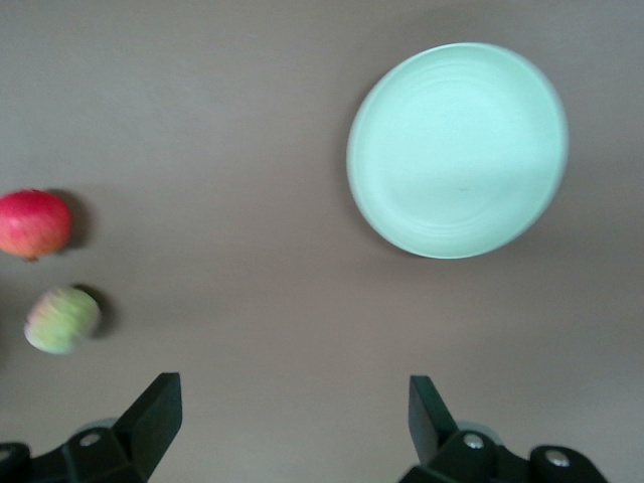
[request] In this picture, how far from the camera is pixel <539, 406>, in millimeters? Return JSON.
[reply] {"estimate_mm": 514}
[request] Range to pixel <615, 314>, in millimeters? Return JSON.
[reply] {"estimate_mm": 473}
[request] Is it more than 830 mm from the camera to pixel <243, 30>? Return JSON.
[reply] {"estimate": false}
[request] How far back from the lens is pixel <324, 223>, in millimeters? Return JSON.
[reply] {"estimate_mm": 465}
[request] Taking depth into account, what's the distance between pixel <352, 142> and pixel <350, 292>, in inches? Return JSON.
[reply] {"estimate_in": 7.2}
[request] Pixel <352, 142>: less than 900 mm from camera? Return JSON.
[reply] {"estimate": true}
